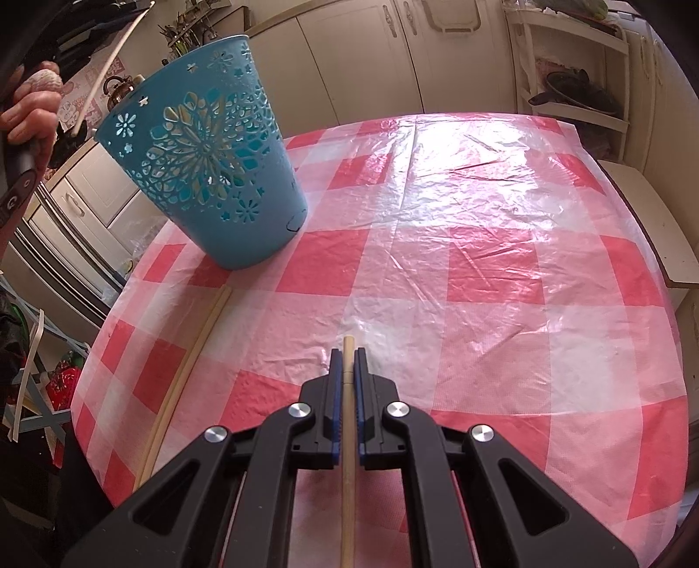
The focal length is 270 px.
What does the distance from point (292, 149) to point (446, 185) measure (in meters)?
0.24

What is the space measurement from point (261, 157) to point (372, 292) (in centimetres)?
11.4

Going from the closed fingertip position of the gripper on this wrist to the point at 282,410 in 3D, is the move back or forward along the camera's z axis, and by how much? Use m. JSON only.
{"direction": "back", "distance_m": 0.052}

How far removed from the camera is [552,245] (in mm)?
130

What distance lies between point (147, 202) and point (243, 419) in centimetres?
129.5

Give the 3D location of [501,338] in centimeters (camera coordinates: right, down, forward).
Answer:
(7.3, 2.2, 11.3)

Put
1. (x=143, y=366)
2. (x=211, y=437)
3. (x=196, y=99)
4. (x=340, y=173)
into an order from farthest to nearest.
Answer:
(x=340, y=173)
(x=143, y=366)
(x=196, y=99)
(x=211, y=437)

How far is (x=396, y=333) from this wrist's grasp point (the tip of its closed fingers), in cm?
2.8

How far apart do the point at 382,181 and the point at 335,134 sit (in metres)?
0.16

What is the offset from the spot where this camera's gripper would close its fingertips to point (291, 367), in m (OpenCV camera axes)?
(-0.033, 0.004, 0.012)

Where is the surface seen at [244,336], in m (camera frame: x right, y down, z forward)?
(-0.068, 0.028, 0.164)

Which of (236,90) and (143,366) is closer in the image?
(236,90)

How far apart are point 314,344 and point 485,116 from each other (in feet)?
1.04

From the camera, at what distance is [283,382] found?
0.447 ft

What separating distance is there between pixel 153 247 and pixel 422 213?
1.106 ft

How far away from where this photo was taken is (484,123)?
0.23m

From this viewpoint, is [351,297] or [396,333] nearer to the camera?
[396,333]

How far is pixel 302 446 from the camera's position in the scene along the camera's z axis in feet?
0.22

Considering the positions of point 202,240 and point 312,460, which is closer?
point 312,460

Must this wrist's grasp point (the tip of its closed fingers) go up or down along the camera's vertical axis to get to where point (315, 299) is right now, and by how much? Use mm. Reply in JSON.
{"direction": "up", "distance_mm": 33}

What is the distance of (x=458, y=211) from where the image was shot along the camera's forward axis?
17.1cm

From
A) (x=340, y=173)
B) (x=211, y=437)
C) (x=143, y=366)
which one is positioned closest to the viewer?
(x=211, y=437)

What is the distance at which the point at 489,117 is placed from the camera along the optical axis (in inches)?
9.41

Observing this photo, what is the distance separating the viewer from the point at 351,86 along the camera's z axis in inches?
32.89

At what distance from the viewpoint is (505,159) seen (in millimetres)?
190

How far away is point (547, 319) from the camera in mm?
108

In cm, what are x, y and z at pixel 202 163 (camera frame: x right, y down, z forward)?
(-8.7, -7.7, 12.8)
